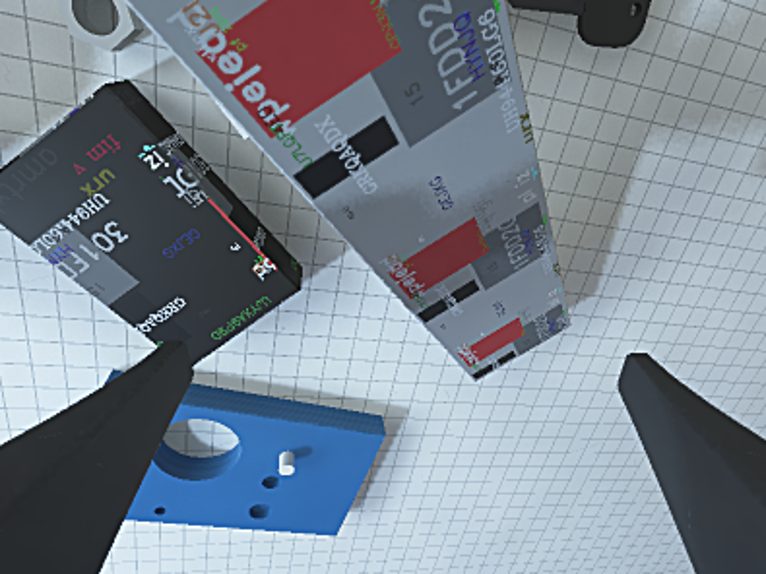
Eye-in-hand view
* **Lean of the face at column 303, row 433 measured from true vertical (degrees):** 88 degrees
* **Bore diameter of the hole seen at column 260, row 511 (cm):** 1.0 centimetres
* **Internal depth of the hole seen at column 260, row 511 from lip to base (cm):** 0.4 centimetres
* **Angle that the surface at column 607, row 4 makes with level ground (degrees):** 0 degrees
